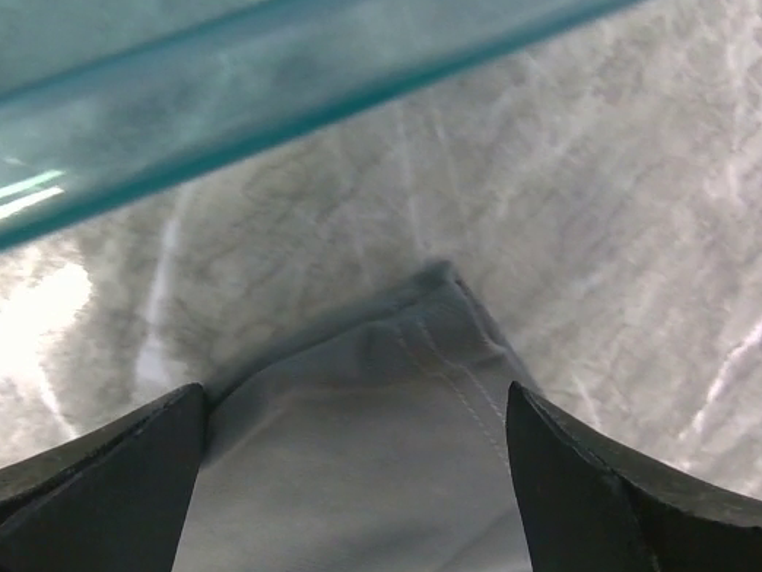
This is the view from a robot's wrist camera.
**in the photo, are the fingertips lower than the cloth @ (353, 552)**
no

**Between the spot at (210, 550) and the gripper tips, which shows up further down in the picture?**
the spot at (210, 550)

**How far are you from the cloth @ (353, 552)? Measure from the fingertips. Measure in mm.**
57

